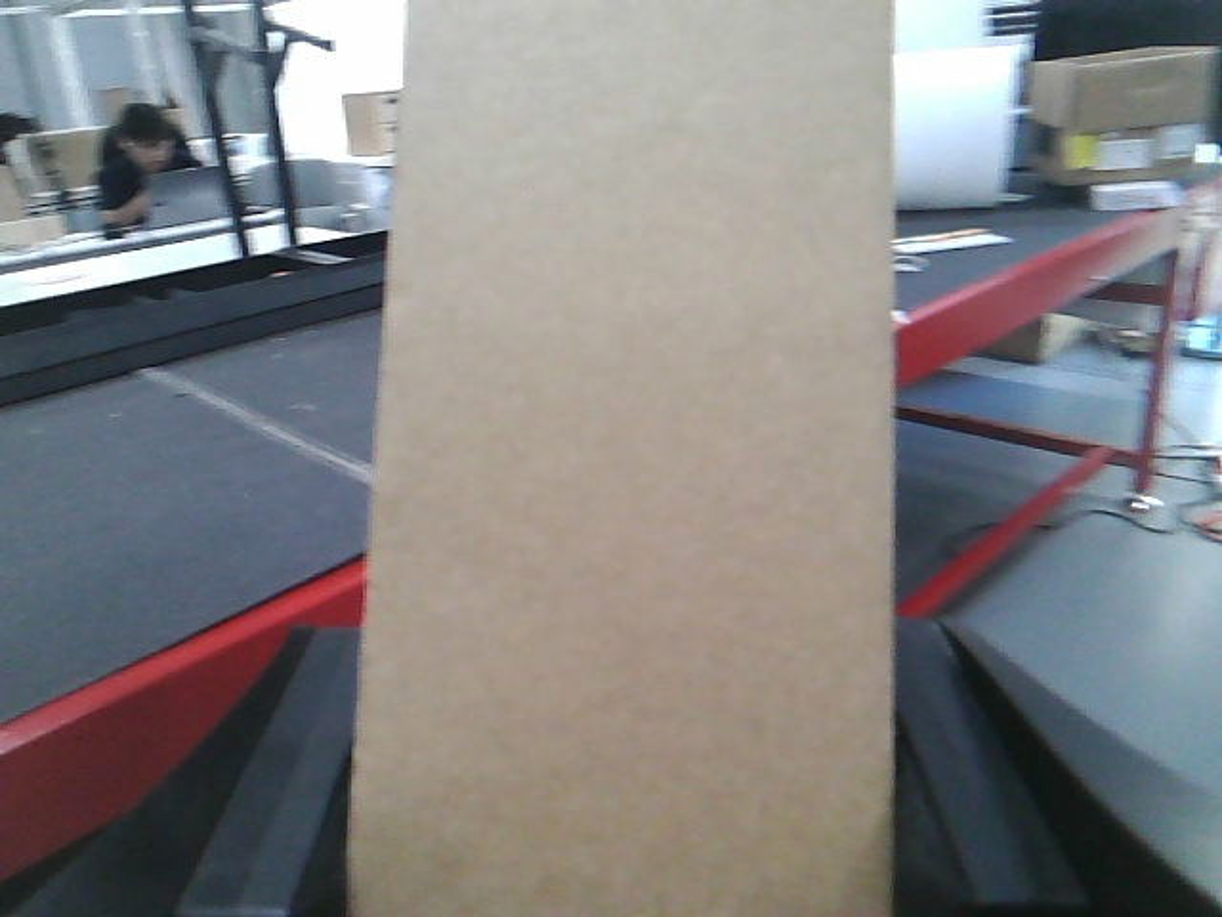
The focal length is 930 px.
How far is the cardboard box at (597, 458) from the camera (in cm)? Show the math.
Physical size ≈ 4.9 cm
Edges: (375, 458), (892, 458)
Size in pixels = 892 − 375 = 517 px
Distance from the camera = focal length × physical size / size in pixels = 930 × 4.9 / 517 = 8.8 cm
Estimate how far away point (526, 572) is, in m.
0.085
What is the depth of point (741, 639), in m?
0.085
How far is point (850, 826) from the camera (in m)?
0.084
